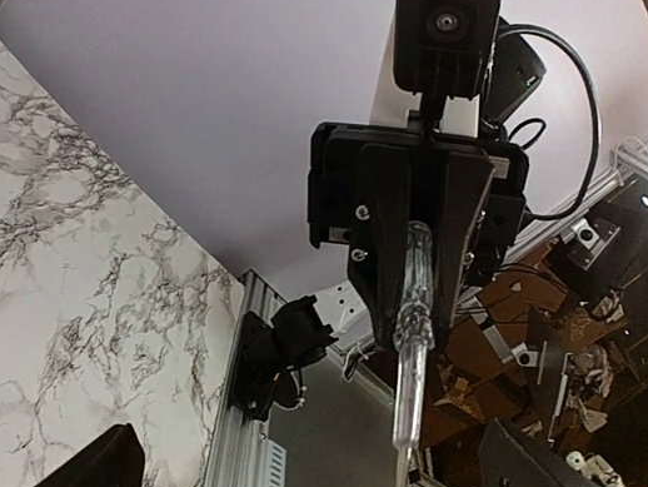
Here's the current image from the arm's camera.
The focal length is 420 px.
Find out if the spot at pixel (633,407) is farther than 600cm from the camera No
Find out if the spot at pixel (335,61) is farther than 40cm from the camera Yes
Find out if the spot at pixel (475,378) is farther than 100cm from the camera Yes
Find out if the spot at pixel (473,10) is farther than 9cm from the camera Yes
